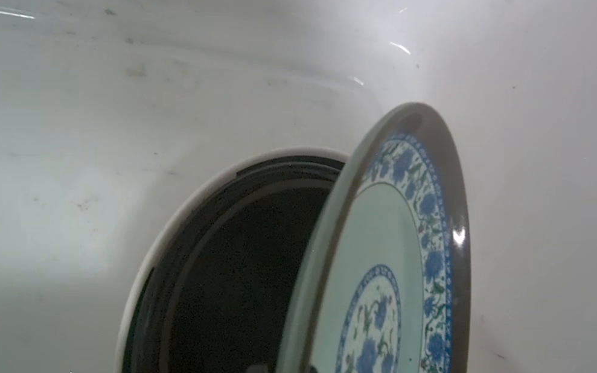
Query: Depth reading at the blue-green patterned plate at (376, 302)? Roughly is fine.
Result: 0.14m
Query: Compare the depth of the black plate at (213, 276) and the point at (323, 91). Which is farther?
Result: the point at (323, 91)
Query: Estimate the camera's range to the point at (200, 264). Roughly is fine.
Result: 0.17m
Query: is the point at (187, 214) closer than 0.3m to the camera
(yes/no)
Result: yes
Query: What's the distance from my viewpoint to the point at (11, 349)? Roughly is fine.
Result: 0.16m
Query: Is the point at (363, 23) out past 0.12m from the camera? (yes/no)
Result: yes
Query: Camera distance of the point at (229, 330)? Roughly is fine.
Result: 0.18m
